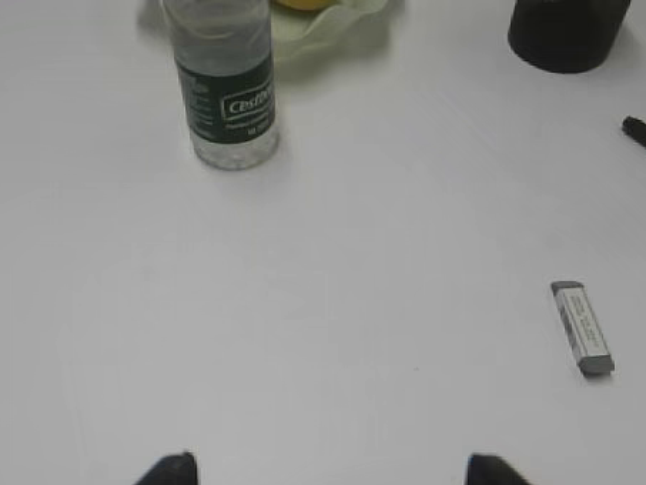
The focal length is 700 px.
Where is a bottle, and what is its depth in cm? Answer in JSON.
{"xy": [220, 36], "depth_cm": 38.7}
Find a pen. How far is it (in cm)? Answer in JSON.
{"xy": [645, 134], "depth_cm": 48.0}
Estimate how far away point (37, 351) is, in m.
0.390
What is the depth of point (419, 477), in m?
0.353
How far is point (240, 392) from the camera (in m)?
0.377
